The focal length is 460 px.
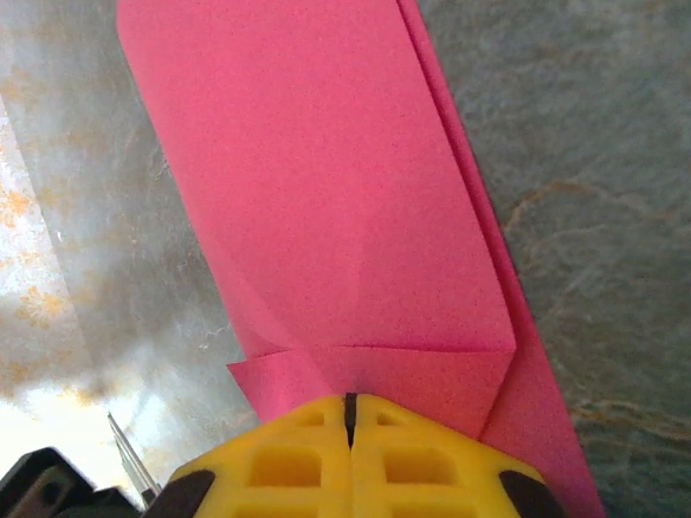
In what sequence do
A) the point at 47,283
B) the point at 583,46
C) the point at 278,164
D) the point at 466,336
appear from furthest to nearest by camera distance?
the point at 47,283 > the point at 278,164 > the point at 466,336 > the point at 583,46

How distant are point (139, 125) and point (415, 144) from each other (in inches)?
5.04

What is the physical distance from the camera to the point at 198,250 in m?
0.147

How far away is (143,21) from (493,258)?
0.397 ft

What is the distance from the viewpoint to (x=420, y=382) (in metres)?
0.078

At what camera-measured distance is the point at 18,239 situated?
60.5cm

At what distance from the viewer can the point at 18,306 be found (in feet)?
1.997

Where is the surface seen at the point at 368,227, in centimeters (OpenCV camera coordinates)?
(0.4, -0.5, 7.7)

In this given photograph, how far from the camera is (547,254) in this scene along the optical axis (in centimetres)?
5.2

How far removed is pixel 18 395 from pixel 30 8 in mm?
545

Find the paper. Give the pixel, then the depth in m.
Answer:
(328, 179), 0.082 m

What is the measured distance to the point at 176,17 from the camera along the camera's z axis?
0.109 m

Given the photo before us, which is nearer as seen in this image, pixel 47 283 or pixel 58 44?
pixel 58 44

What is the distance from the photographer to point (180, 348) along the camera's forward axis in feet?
0.669

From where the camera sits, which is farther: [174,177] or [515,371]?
[174,177]

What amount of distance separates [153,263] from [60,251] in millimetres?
383

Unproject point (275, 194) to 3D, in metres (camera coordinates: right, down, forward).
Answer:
(-0.015, -0.014, 0.098)

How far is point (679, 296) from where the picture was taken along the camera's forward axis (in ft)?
0.140
